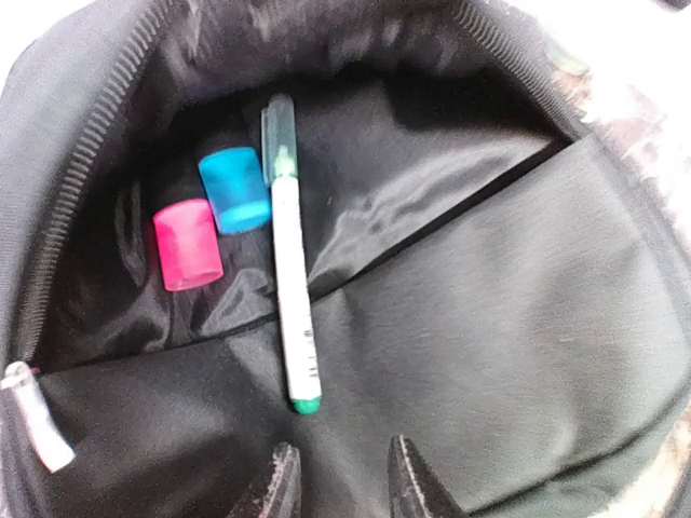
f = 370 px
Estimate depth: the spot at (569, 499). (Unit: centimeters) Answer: 11.2 centimeters
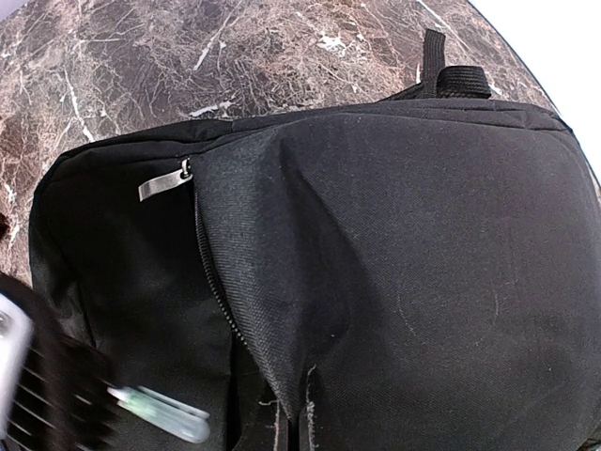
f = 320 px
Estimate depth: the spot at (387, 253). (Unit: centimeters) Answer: 17.6 centimeters
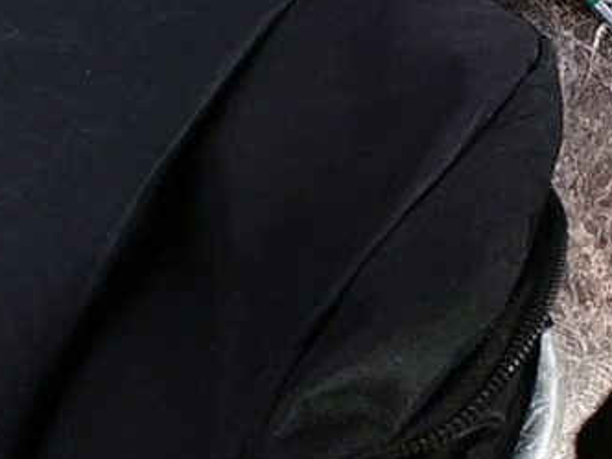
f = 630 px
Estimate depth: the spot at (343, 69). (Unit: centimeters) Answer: 23.3 centimeters
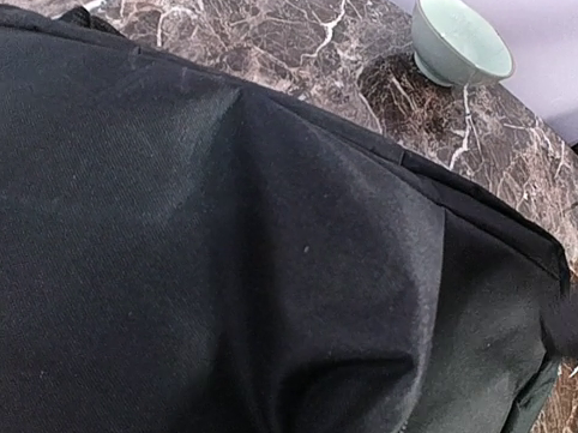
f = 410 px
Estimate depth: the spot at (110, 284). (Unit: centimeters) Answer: 15.4 centimeters
